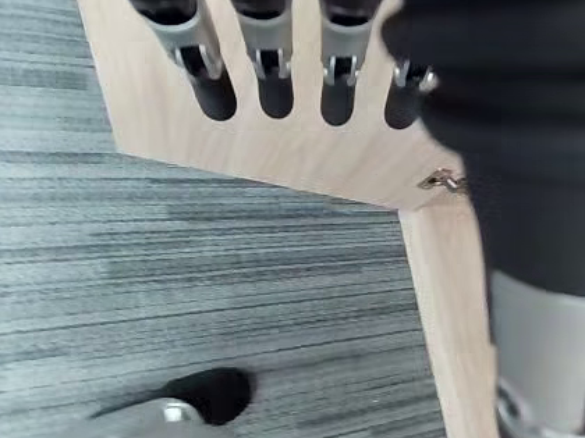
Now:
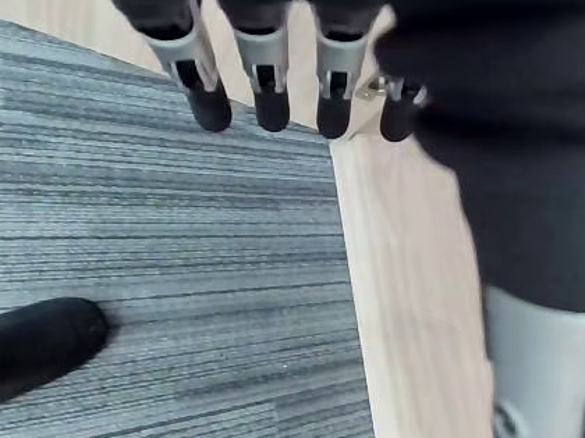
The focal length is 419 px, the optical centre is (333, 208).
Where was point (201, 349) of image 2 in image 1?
[312, 389]
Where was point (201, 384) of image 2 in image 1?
[314, 416]
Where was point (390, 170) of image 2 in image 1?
[450, 235]
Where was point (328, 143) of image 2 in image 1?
[395, 211]
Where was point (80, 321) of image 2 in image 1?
[231, 373]
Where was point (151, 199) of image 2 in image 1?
[267, 275]
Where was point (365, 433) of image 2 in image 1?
out of view
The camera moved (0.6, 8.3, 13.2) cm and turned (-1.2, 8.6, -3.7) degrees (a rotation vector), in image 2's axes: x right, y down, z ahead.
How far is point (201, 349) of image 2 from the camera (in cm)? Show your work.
Same point in image 1: (312, 389)
Lens distortion: small
Corrected for the turn = (312, 389) rotated by (1.2, -8.6, 3.7) degrees = (237, 379)
Disparity in x = 237 − 201 = 36 px
Pixels from centre = 237 − 333 = -96 px
Depth = (focal length × move right − pixels from centre × move ahead) / disparity = (419 × 0.6 − (-96) × 13.2) / 36 = (251.4 − (-1267.2)) / 36 = 1518.6 / 36 = 42.2 cm
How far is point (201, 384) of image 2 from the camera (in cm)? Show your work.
Same point in image 1: (314, 416)
Lens distortion: small
Corrected for the turn = (314, 416) rotated by (1.2, -8.6, 3.7) degrees = (237, 406)
Disparity in x = 237 − 201 = 36 px
Pixels from centre = 237 − 333 = -96 px
Depth = (focal length × move right − pixels from centre × move ahead) / disparity = (419 × 0.6 − (-96) × 13.2) / 36 = (251.4 − (-1267.2)) / 36 = 1518.6 / 36 = 42.2 cm
